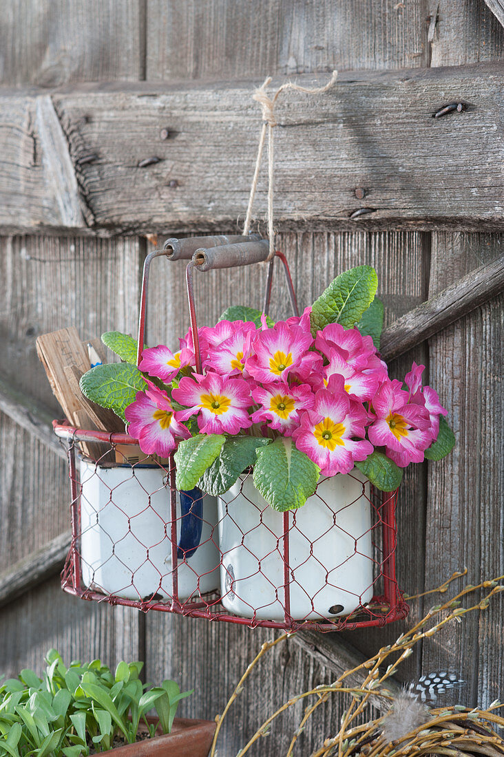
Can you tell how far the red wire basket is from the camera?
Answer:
664 millimeters
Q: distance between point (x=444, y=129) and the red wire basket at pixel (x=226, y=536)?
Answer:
322 millimeters
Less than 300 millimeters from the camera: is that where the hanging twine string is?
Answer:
no
